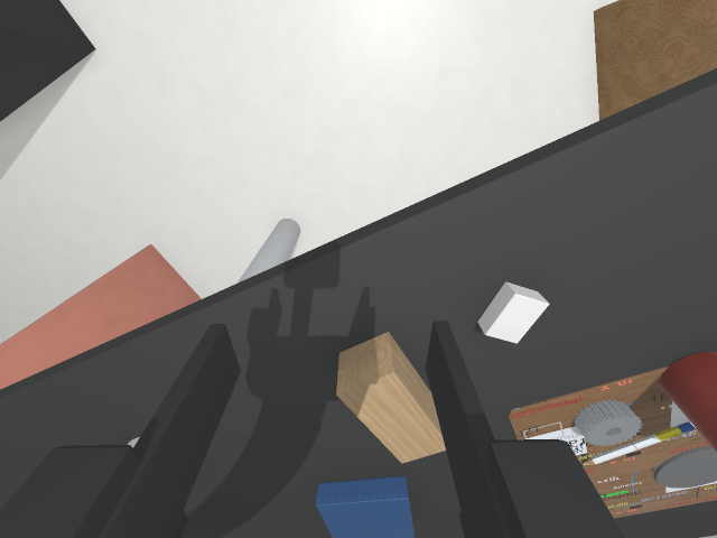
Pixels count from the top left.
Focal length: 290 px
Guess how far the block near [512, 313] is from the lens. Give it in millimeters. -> 239 mm
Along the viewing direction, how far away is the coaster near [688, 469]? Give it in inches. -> 15.3 in
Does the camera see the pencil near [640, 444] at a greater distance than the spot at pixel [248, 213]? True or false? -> False
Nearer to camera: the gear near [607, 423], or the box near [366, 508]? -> The gear
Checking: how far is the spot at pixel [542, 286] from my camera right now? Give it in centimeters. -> 25.0 cm
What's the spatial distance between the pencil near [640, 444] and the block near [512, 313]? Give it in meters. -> 0.309 m
